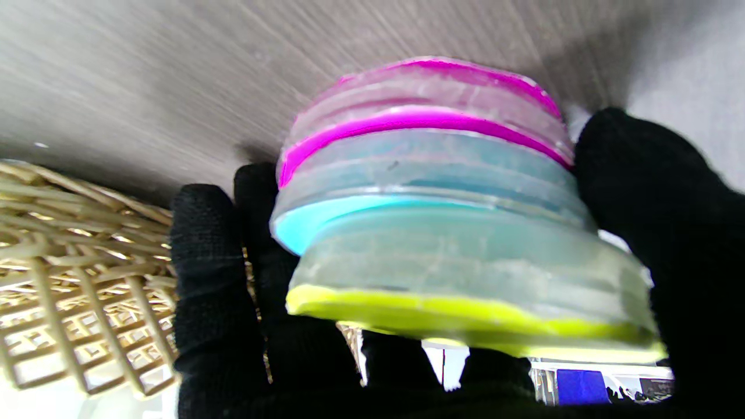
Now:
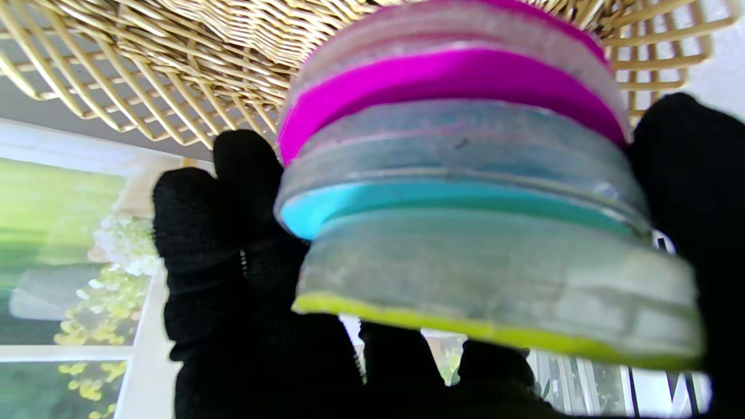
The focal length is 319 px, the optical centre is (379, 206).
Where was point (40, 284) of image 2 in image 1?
out of view
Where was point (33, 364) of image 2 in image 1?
out of view
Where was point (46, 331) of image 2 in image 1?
out of view
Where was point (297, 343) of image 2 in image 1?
moved
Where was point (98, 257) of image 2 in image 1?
out of view
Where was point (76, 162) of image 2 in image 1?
out of view
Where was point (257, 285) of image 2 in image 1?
moved
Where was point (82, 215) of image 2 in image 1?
out of view
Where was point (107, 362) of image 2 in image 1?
out of view
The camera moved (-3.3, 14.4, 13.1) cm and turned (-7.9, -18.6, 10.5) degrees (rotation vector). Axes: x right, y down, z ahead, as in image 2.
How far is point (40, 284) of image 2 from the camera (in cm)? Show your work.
Match in image 1: out of view, so can't triangulate
Depth by eye ≈ 29.0 cm
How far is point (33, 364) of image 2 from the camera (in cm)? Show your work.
Match in image 1: out of view, so can't triangulate
Depth by eye ≈ 27.0 cm
